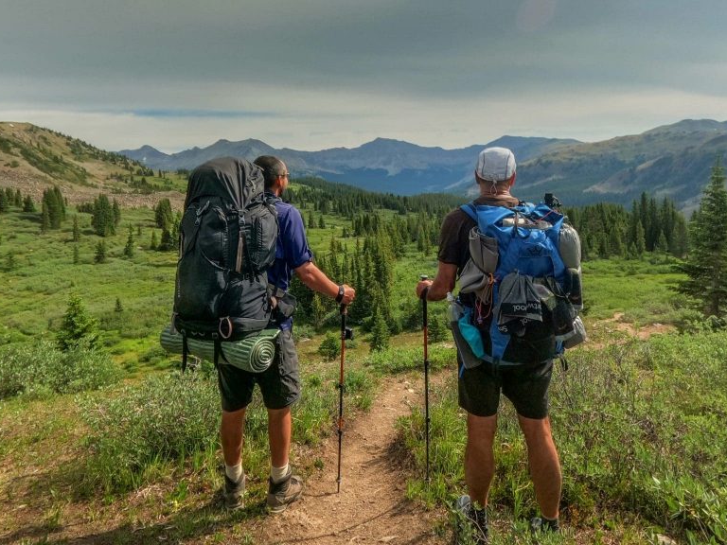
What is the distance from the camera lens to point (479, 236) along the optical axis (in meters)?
3.49

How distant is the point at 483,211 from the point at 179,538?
405 cm

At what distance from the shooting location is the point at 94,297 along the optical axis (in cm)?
6253

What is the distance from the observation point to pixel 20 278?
6942cm

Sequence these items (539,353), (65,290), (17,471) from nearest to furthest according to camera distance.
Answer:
(539,353) < (17,471) < (65,290)

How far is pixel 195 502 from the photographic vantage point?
4.65 meters

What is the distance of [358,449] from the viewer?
6.23 meters

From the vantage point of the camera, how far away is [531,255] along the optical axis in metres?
3.48

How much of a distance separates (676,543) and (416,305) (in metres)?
56.0

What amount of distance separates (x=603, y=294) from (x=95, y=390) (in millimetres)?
56189

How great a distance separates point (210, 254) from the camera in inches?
150

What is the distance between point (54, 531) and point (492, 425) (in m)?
4.21

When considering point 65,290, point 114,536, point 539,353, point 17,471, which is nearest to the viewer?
point 539,353

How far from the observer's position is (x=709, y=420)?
4667mm

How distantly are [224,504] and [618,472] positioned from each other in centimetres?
397

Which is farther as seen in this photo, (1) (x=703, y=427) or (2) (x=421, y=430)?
(2) (x=421, y=430)

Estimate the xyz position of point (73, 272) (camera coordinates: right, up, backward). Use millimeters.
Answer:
(-48897, 60, -74889)

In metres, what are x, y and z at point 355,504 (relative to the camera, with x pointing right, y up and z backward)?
(-0.09, -2.57, -4.89)

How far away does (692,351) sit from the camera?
25.0 feet

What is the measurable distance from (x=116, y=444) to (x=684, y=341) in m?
11.1

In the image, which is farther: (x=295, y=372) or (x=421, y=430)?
(x=421, y=430)

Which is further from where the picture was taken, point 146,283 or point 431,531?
point 146,283

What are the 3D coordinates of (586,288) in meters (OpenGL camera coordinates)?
(30.21, -2.13, -59.71)
